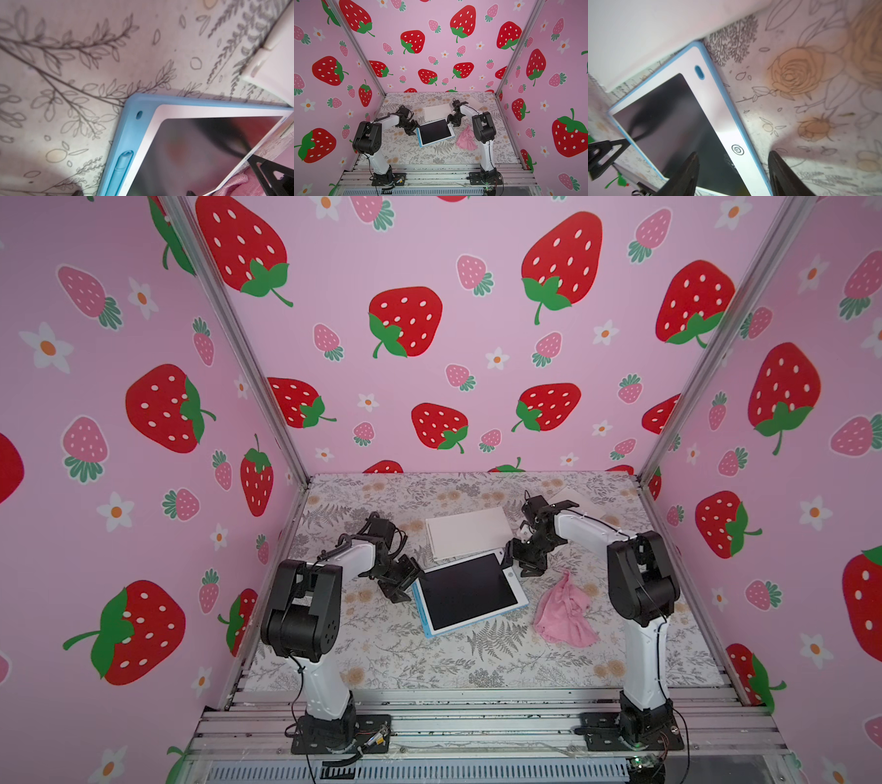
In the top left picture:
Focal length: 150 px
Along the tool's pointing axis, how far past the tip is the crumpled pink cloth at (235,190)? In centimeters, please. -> 16.9 centimeters
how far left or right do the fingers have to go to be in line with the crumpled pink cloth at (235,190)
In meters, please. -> 0.231 meters to the right
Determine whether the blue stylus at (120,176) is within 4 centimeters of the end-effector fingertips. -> yes
